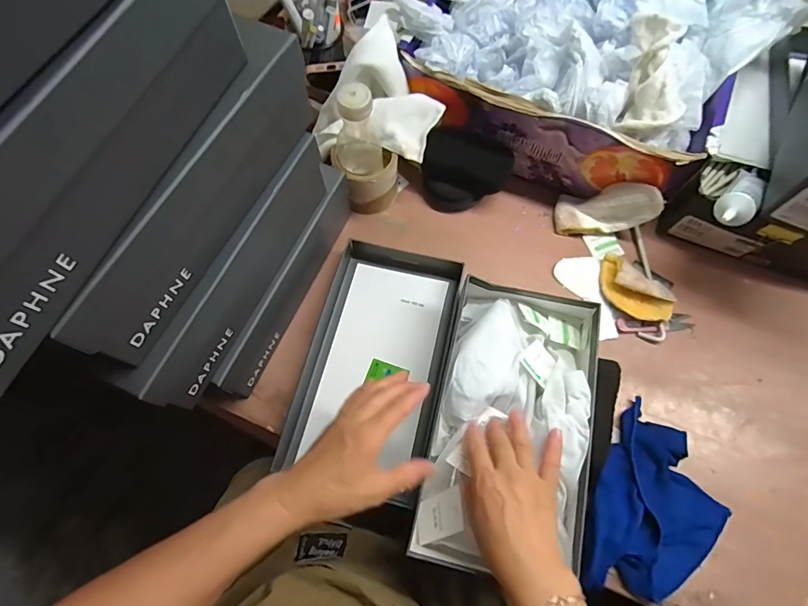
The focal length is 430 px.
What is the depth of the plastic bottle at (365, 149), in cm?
56.3
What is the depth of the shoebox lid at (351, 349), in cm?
54.1
